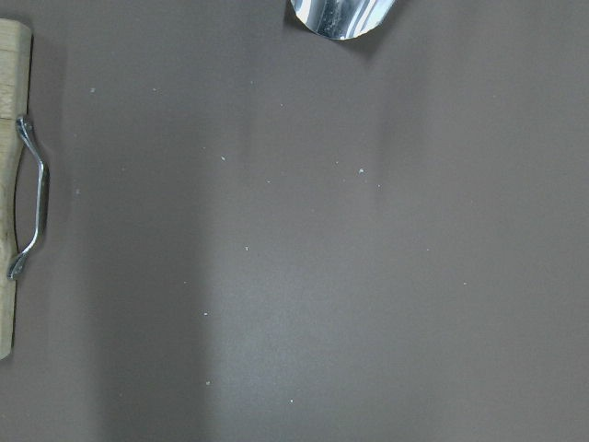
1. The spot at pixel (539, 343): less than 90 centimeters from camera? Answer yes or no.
Yes
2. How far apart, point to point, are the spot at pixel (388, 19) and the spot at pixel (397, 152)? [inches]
About 3.7 inches
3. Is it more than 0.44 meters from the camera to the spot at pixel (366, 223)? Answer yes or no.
No
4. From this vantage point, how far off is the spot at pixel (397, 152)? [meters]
About 0.320 meters
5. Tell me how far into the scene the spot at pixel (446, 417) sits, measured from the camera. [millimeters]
About 348 millimeters
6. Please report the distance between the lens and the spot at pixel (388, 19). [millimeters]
About 307 millimeters
